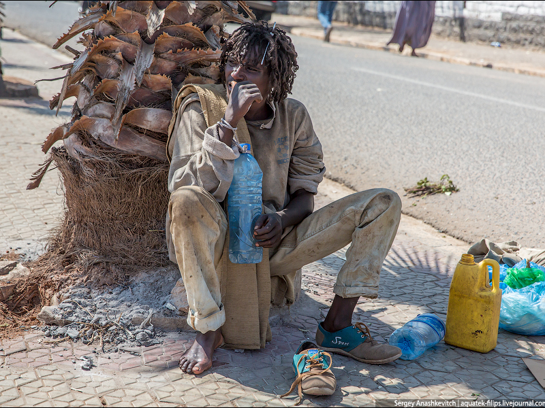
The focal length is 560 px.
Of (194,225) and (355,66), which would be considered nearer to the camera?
(194,225)

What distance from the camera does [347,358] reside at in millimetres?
2444

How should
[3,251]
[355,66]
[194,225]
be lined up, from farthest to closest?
[355,66] > [3,251] > [194,225]

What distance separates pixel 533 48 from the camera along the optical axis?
528 inches

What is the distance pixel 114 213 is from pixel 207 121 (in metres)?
0.83

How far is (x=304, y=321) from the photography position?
9.17 feet

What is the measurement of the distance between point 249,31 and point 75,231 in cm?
141

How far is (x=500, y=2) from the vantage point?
13.8 meters

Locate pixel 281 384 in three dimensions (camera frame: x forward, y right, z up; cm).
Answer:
(222, 4, -72)

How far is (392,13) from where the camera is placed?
16.3 meters

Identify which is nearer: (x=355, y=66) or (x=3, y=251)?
(x=3, y=251)

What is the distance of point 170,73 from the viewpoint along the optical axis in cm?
276

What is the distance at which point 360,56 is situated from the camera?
11682mm

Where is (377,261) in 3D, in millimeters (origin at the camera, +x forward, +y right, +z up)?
(2356, 441, -243)

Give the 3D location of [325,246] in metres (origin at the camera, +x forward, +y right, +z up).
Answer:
(2.49, 0.24, -0.19)

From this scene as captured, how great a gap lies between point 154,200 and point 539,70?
10.3 m

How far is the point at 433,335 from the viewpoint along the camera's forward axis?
2.55 metres

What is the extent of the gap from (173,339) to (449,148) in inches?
160

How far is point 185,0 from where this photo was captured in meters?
2.75

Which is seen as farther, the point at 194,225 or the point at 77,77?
the point at 77,77

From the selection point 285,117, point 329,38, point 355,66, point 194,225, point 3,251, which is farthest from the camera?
point 329,38

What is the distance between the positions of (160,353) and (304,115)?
1.24 meters

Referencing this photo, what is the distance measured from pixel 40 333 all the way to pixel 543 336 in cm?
242
